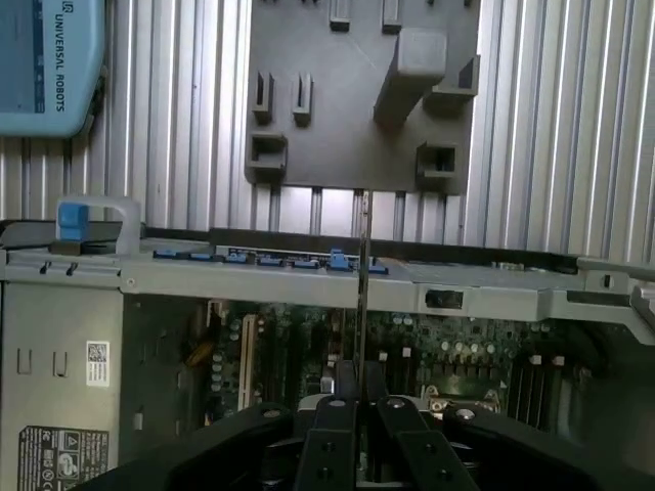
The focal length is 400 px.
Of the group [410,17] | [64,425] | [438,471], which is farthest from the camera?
[410,17]

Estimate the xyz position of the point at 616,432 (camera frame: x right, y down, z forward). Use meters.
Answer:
(0.217, 0.137, 0.299)

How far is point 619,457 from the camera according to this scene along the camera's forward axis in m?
0.293

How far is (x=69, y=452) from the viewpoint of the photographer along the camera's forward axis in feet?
0.733

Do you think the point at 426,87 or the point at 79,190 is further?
the point at 79,190

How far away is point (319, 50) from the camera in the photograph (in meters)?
0.365

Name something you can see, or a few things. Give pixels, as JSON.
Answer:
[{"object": "ram", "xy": [362, 268]}, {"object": "case wall", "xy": [307, 261]}]

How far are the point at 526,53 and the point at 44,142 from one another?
462 millimetres

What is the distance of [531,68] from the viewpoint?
37.3 cm

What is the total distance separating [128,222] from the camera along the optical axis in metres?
0.244

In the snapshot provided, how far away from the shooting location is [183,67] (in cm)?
37.4

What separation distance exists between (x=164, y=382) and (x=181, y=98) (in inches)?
9.97

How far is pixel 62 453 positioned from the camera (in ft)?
0.733

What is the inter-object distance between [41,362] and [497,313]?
0.250m

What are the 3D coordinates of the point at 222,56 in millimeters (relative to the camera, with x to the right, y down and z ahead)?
(-97, -181, 373)

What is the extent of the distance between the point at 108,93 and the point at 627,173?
0.497m

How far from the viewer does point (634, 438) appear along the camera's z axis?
0.922 feet

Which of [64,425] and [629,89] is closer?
[64,425]
